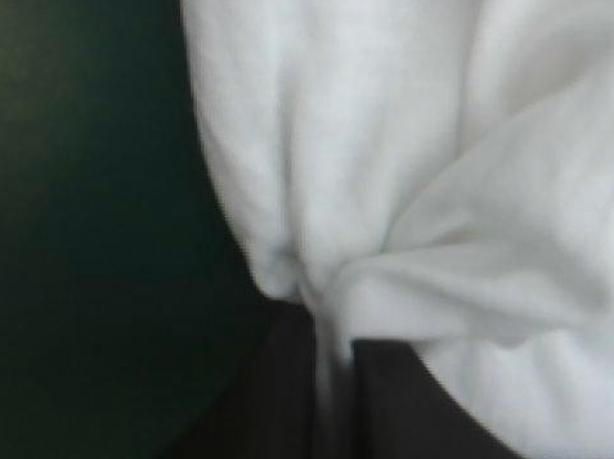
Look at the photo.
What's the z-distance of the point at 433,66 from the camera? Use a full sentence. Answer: The point at 433,66 is at a depth of 3.9 inches.
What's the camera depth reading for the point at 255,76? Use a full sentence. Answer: The depth of the point at 255,76 is 3.9 inches.
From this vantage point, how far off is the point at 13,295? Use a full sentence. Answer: The point at 13,295 has a depth from the camera of 4.8 inches.
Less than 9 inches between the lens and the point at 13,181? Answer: yes
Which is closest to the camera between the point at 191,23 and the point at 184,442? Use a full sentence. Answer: Depth-wise, of the point at 191,23 and the point at 184,442, the nearer is the point at 184,442.
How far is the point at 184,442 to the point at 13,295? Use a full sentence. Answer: The segment joining the point at 184,442 and the point at 13,295 has a length of 2.5 inches.
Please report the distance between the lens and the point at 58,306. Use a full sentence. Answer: The z-distance from the camera to the point at 58,306 is 4.8 inches.
